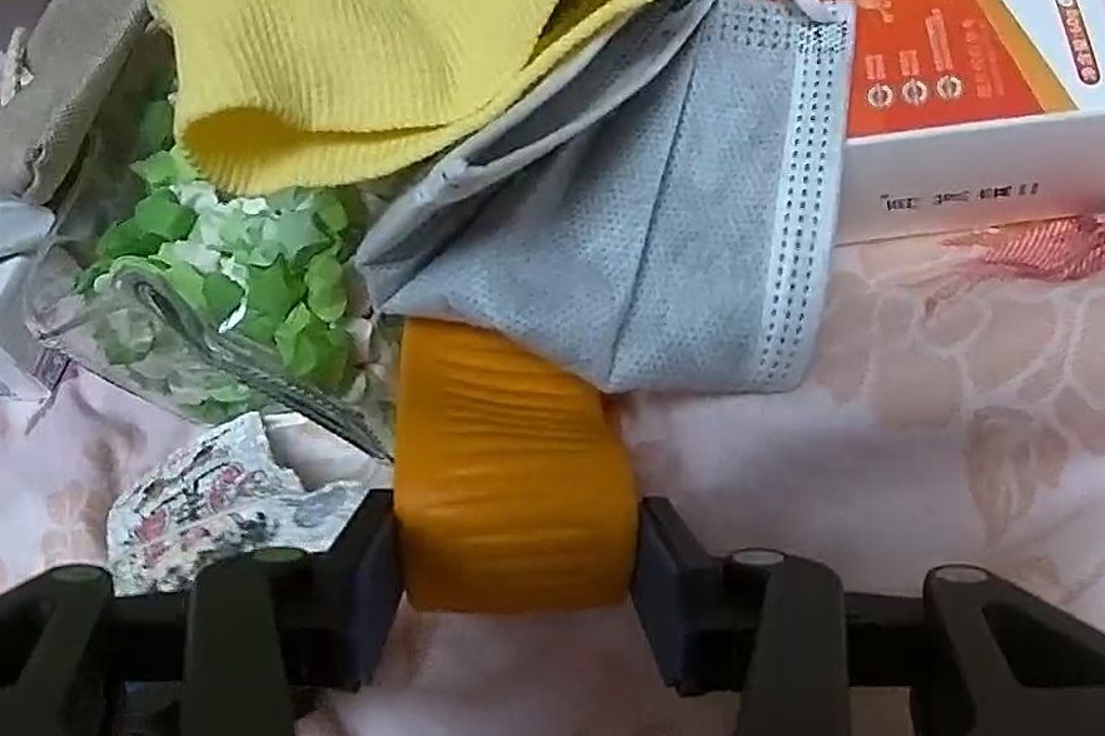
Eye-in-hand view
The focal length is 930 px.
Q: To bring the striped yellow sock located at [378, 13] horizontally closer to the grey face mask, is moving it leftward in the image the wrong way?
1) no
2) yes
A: 2
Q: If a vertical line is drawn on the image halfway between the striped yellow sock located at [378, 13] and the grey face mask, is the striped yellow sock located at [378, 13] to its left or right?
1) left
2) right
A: 1
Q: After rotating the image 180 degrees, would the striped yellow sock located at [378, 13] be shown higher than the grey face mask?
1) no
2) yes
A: 1
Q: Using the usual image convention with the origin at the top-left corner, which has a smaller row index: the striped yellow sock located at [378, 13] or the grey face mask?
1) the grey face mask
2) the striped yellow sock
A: 2
